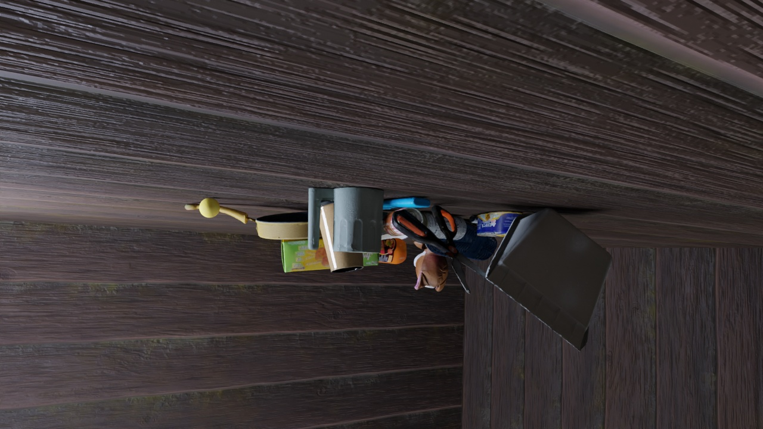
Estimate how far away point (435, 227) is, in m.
1.25
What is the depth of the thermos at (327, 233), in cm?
101.3
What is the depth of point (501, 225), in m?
1.20
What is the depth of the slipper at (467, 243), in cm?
147.7
